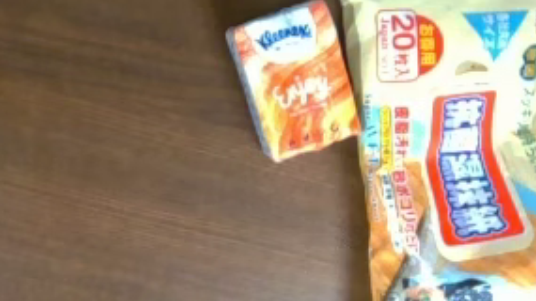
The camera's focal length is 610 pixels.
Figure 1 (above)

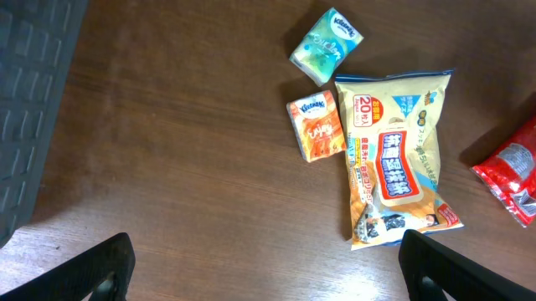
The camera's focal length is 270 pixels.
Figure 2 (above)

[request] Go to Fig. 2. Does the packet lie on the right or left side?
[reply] right
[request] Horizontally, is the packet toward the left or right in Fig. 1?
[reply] right
